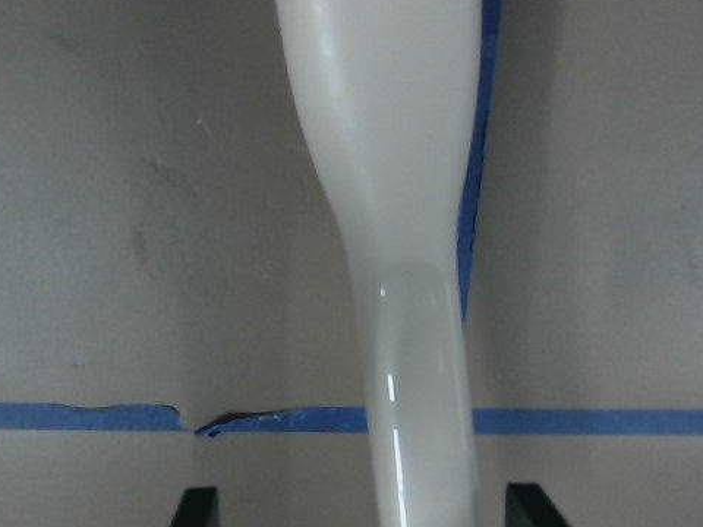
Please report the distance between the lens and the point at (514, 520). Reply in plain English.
From where the picture was taken, the point at (514, 520) is about 14.7 cm away.

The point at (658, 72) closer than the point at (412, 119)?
No.

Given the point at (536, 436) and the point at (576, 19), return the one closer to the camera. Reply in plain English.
Looking at the point at (536, 436) and the point at (576, 19), what sits nearer the lens is the point at (576, 19).

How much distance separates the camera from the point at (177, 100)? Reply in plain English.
In camera coordinates, the point at (177, 100) has a depth of 18.0 cm.

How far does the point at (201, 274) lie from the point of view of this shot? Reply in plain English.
Relative to the camera, the point at (201, 274) sits at a depth of 19.8 cm.

